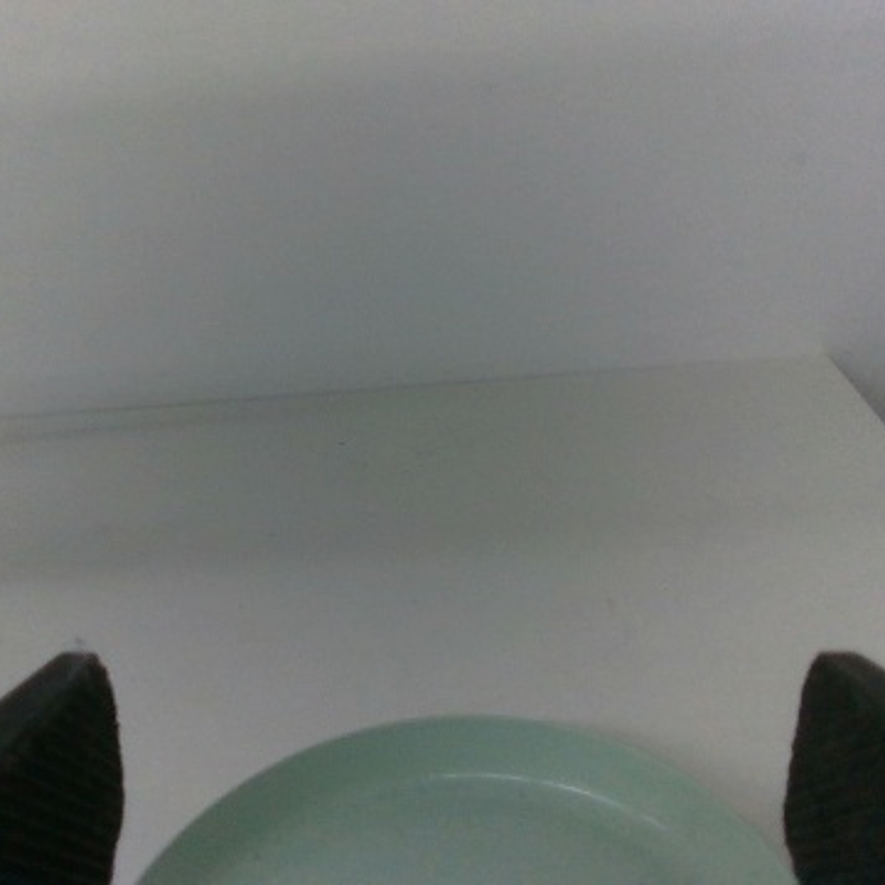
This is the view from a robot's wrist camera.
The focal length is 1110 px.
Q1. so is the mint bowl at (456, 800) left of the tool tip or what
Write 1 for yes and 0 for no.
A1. 0

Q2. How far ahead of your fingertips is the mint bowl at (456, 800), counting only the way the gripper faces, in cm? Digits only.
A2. 19

